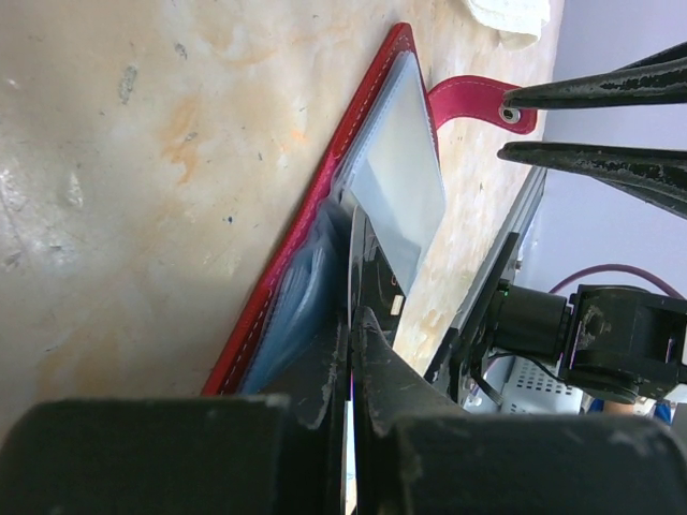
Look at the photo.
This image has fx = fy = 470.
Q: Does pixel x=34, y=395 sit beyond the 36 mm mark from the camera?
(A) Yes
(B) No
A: (A)
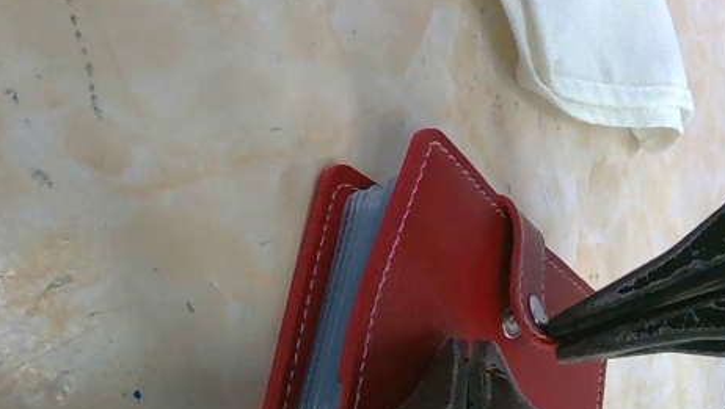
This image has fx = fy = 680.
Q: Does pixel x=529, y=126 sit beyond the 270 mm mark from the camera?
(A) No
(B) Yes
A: (A)
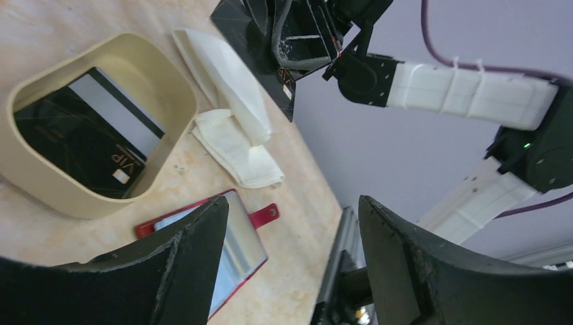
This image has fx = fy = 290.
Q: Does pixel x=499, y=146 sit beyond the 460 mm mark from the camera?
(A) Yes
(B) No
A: (B)
